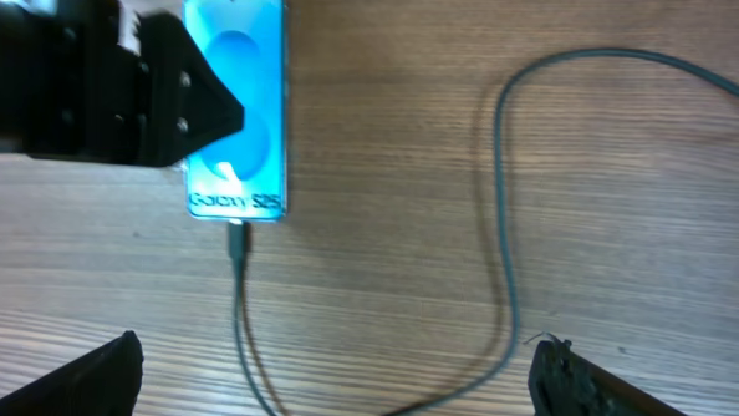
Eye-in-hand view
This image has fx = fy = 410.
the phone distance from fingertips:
23.3 centimeters
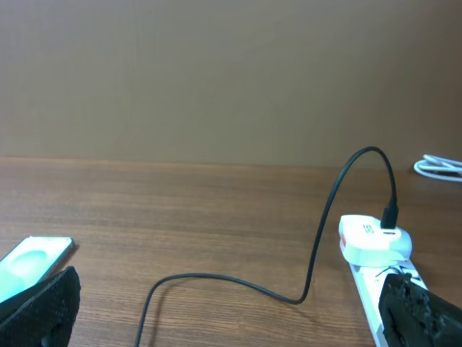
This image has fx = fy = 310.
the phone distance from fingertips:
36.5 centimeters
